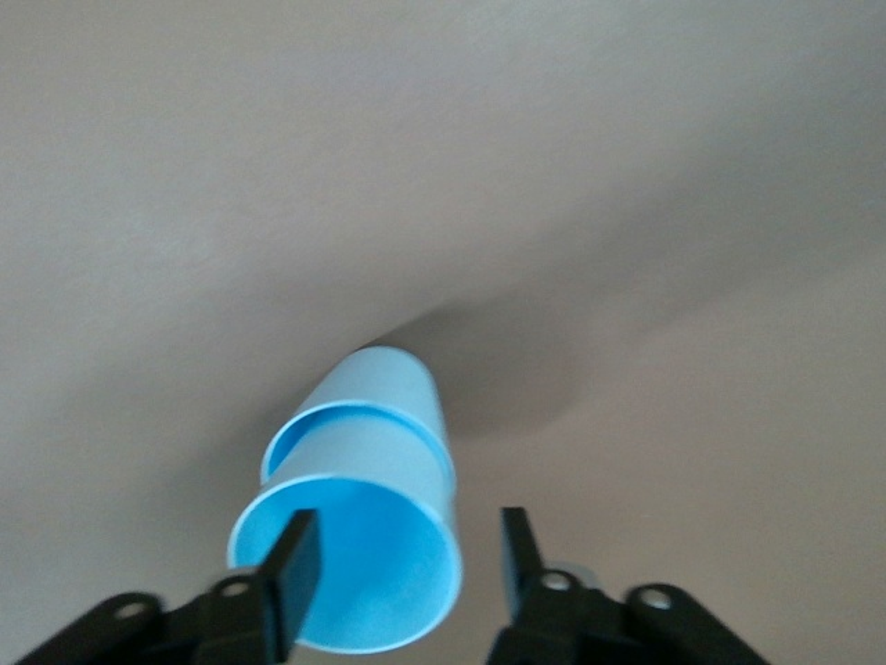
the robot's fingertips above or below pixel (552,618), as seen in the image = above
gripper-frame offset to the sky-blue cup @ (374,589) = left: 0.5 inches, down: 1.1 inches, forward: 0.5 inches
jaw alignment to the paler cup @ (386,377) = left: 0.5 inches, up: 1.3 inches
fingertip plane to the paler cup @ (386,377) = 2.6 inches
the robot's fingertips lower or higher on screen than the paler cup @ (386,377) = lower
